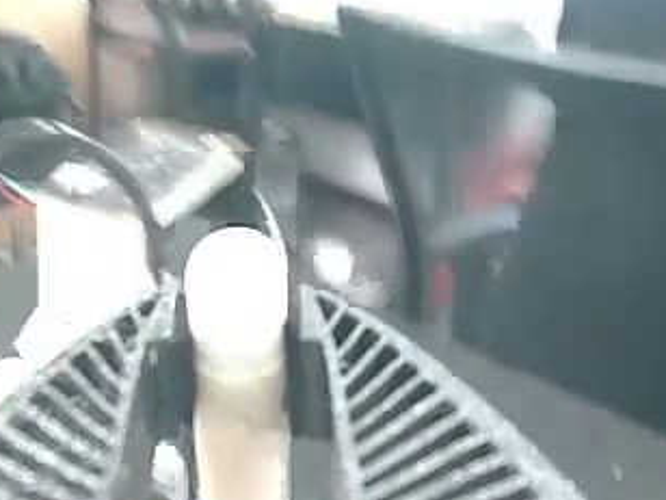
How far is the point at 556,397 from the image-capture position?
573 mm

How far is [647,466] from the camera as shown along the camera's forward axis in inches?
20.42

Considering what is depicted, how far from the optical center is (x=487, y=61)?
779 mm

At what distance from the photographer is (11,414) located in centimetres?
10.2

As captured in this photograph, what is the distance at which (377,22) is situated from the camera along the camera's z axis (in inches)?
32.10

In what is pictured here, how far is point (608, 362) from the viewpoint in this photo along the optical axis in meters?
0.815
